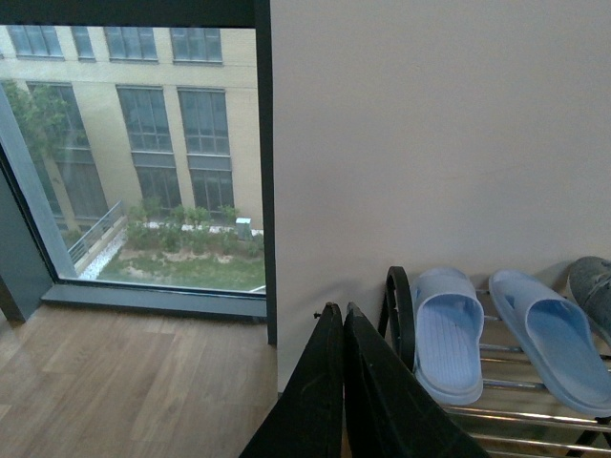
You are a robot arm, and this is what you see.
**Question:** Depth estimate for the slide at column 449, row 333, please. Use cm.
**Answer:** 51.8

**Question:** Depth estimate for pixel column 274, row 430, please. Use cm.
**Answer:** 5.9

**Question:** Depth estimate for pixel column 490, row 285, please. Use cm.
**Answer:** 59.5

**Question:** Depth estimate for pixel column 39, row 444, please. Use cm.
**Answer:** 88.6

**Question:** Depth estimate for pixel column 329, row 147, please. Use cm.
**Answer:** 54.2

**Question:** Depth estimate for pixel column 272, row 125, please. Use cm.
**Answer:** 55.1

